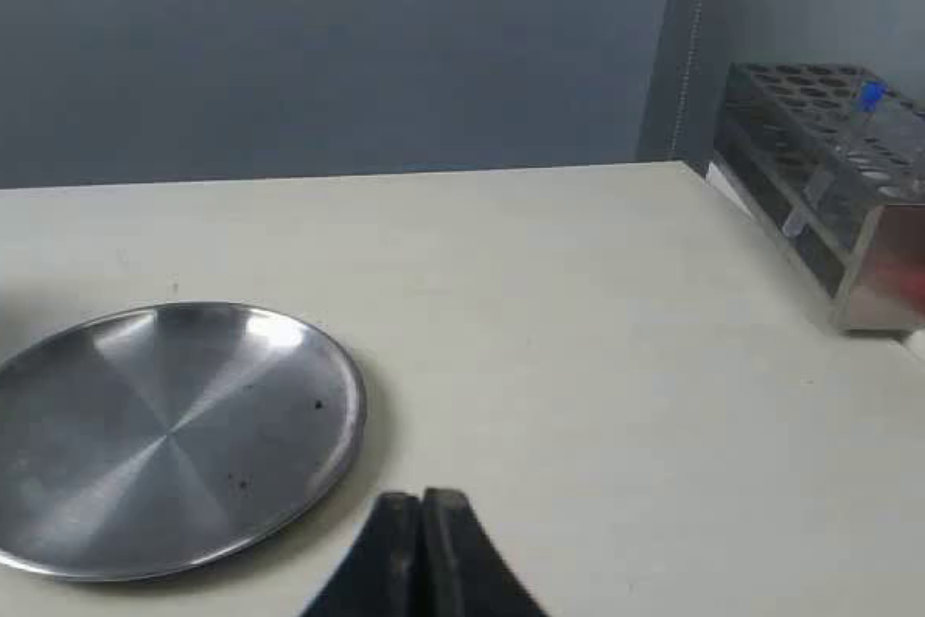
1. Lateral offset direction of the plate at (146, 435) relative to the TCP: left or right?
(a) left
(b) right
a
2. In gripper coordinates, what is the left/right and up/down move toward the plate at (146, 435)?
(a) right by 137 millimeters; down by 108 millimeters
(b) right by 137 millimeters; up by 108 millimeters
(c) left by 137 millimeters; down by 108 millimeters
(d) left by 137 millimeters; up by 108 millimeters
c
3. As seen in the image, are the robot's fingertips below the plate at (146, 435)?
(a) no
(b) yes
b
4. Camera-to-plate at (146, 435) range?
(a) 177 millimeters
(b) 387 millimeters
b
